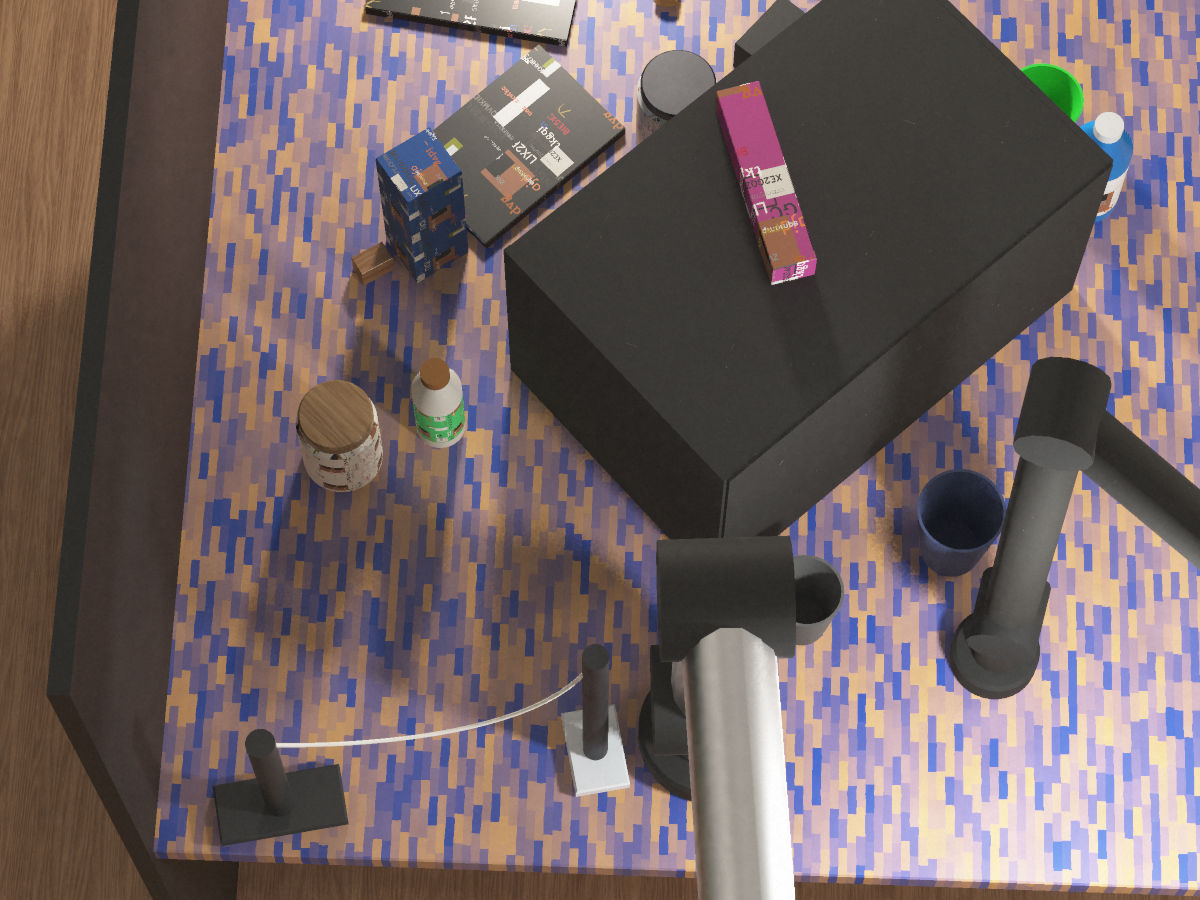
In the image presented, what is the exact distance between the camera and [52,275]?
4.296 metres

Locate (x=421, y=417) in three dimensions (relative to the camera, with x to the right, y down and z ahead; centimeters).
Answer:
(-18.3, -3.3, 337.1)

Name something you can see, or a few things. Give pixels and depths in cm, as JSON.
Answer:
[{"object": "bottle", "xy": [438, 404], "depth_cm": 333.4}, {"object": "cup", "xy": [958, 520], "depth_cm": 339.6}]

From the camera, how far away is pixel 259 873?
13.135 ft

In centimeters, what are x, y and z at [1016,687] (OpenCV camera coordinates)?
(41.9, 23.9, 330.7)

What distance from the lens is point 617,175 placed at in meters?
3.219

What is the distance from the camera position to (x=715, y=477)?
3115mm

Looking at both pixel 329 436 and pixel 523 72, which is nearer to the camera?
pixel 329 436

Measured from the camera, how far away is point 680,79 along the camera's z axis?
3448mm

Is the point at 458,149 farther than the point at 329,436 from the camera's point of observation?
Yes

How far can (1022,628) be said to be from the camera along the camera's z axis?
318.2cm

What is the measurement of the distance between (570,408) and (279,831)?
52.2 centimetres

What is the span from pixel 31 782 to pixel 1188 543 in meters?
1.783

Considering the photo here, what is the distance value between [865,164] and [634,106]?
0.431 metres

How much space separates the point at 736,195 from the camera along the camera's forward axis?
321.2 centimetres

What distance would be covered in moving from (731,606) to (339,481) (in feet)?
2.181

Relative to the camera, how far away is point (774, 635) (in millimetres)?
2856
